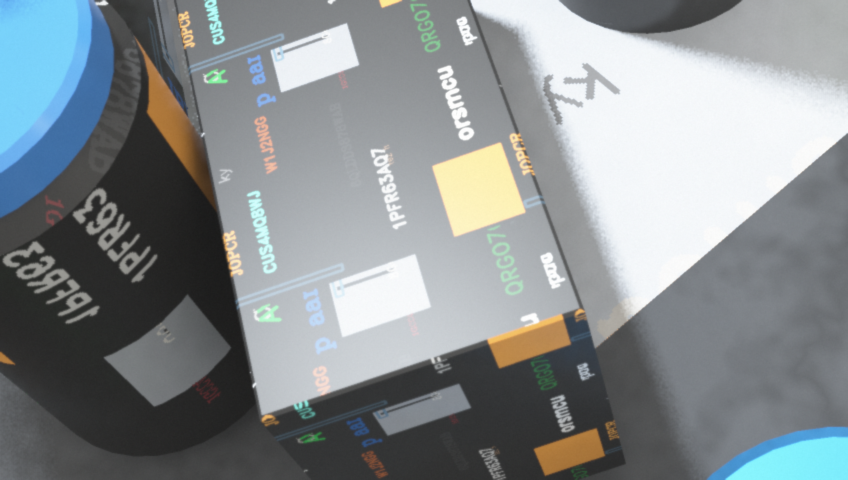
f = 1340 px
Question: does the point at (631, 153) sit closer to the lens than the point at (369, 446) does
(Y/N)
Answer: N

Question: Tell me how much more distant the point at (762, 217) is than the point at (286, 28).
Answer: The gap is 4.9 cm.

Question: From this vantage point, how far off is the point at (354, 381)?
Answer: It's roughly 27.2 cm from the lens.

